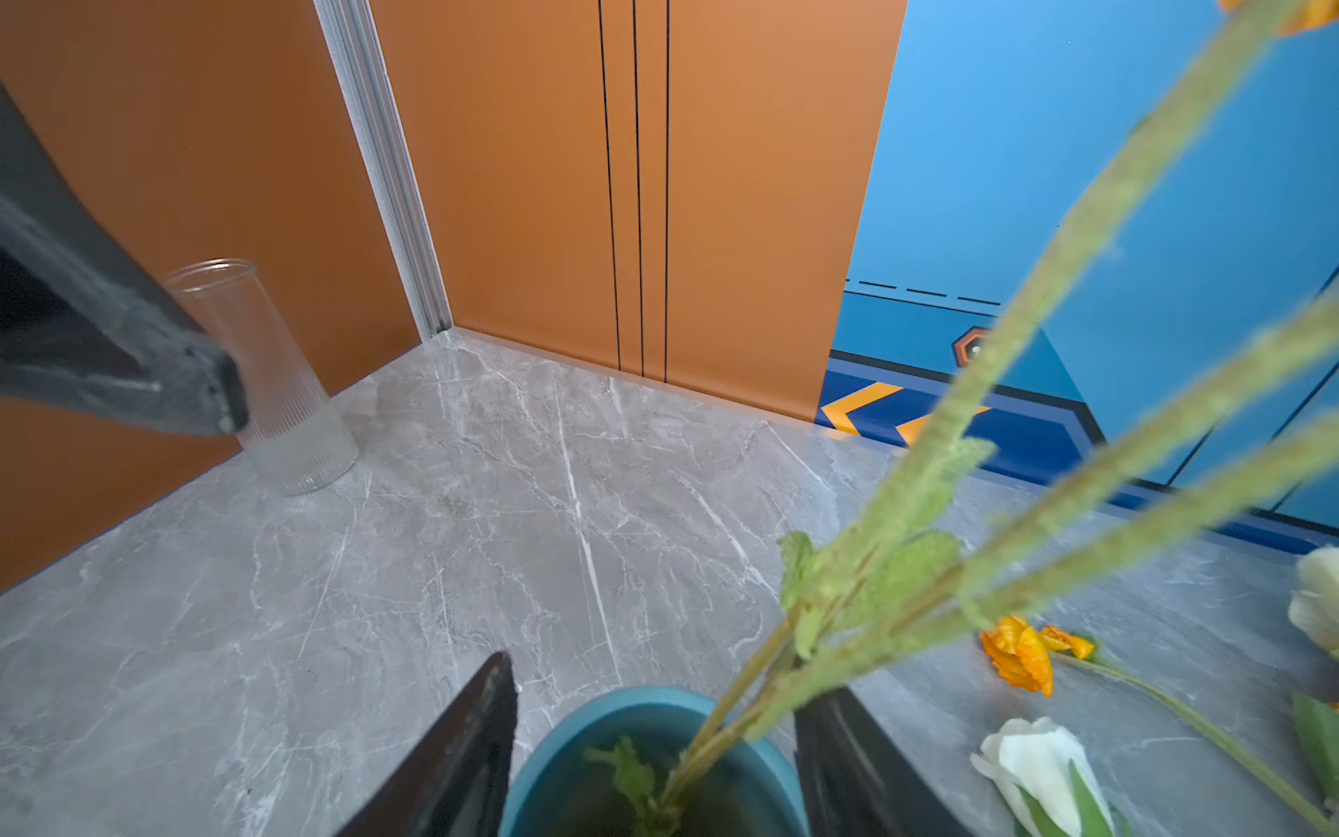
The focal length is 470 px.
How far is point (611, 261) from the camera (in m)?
0.597
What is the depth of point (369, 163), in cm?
64.0
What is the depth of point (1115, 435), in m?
0.448
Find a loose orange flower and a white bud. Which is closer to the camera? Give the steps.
Loose orange flower: pixel (1019, 656), depth ≈ 31.3 cm
White bud: pixel (1036, 761), depth ≈ 26.1 cm
Depths: 26.1 < 31.3
Closer: white bud
